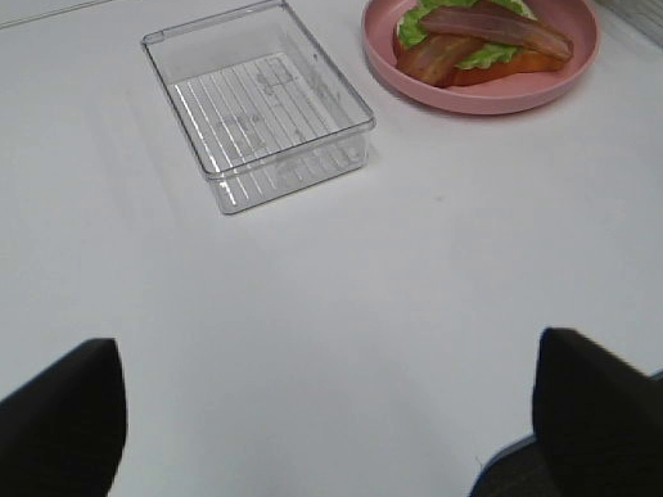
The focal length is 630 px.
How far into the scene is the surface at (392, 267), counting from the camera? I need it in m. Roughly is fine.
0.43m.
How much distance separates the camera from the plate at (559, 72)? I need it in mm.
548mm.
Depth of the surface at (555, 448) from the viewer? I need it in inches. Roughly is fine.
5in.
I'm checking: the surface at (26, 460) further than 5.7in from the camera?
No.
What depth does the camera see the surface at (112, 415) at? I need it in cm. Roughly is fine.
11cm.
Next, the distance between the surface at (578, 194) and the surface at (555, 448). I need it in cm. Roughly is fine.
39cm.
